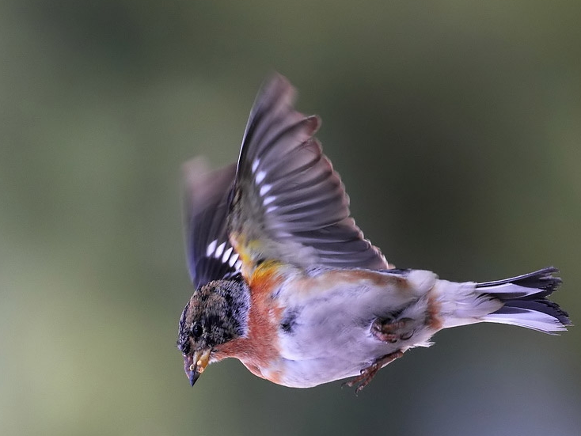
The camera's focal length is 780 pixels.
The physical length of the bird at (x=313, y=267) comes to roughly 14 centimeters.
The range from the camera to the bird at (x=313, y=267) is 30 centimeters.
